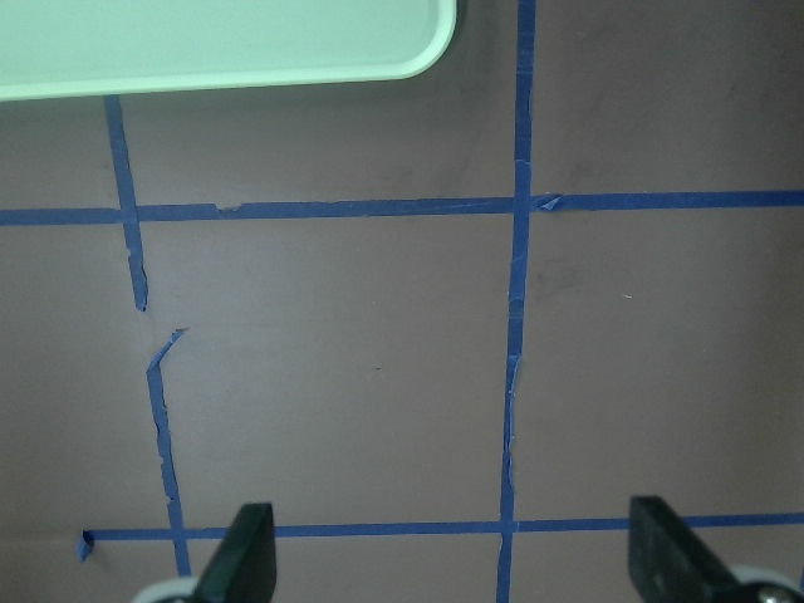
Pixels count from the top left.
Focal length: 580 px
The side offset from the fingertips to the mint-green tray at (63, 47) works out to 8 inches left.
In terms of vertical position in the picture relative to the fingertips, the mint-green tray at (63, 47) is further up.
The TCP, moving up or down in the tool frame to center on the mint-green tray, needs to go 7 inches up.
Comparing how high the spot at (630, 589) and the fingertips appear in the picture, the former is lower.
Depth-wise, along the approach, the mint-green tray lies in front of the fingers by 7 inches.
